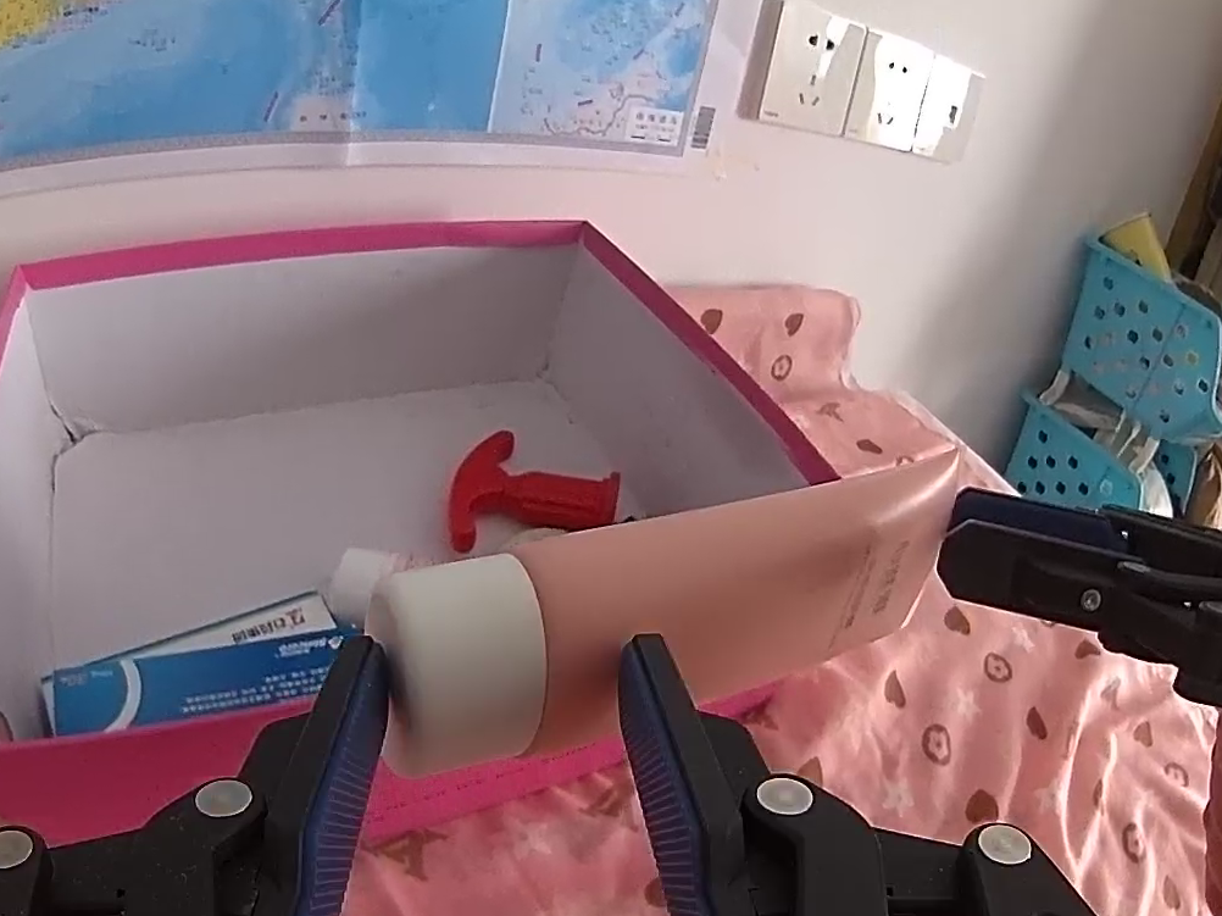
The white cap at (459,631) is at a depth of 11 cm.
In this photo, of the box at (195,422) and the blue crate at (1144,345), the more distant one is the blue crate.
